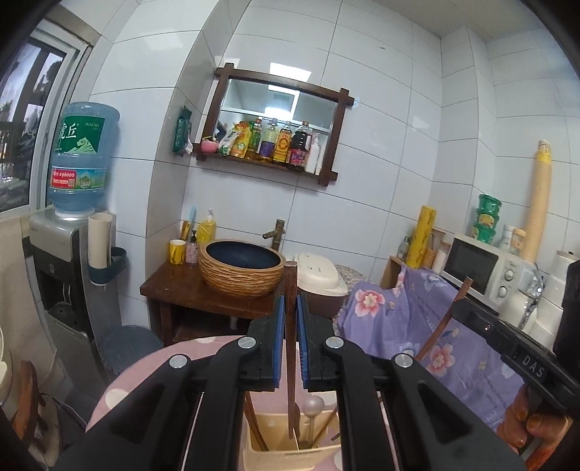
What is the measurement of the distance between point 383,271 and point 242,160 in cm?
109.0

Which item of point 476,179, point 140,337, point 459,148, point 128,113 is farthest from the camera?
point 459,148

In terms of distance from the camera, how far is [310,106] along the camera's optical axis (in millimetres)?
1054

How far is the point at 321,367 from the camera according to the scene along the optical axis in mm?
67

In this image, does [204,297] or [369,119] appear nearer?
[204,297]

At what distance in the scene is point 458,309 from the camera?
0.137 meters

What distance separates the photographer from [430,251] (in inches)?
43.29

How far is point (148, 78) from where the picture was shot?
559 mm

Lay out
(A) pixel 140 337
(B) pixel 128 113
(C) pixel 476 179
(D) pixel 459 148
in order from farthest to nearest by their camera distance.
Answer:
(D) pixel 459 148, (C) pixel 476 179, (A) pixel 140 337, (B) pixel 128 113

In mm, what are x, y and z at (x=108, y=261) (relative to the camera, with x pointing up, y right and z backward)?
(-61, -620, -569)

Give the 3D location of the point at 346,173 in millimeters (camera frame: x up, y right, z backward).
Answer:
(391, 307, -1171)

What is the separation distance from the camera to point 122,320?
2.664 feet

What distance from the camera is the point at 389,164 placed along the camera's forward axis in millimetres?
1184

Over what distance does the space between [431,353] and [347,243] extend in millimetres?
777

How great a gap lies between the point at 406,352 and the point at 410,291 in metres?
0.333

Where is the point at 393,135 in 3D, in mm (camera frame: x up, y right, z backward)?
(655, 621, -1135)

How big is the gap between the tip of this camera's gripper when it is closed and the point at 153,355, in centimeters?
53.7

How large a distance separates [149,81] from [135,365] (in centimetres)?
97.1

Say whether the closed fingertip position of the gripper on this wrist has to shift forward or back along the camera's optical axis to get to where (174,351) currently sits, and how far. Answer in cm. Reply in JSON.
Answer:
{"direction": "forward", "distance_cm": 35.5}

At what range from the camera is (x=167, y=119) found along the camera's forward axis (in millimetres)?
648

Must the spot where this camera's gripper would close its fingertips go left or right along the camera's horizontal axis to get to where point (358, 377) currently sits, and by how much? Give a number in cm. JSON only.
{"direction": "right", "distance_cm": 2.1}

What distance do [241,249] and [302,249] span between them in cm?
35.1

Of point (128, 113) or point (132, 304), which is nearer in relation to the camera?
point (128, 113)

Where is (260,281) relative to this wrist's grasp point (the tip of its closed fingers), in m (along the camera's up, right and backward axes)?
(-0.109, -0.113, -0.697)

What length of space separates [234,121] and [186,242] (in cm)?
68.3

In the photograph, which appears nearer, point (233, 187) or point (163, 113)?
point (163, 113)

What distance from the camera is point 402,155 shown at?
3.855 ft
